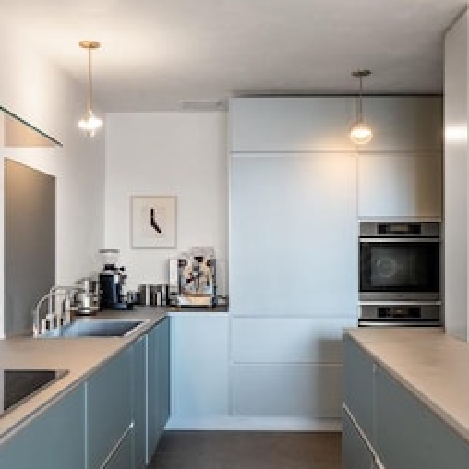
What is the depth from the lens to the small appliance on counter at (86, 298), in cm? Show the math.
Opposite edges: (86, 277), (86, 315)
Actual size across the view: about 26.6 cm
Size in pixels = 315 - 277 = 38 px
Focal length: about 620 px
Distance = focal length * actual size / size in pixels = 620 * 26.6 / 38 = 434.0 cm
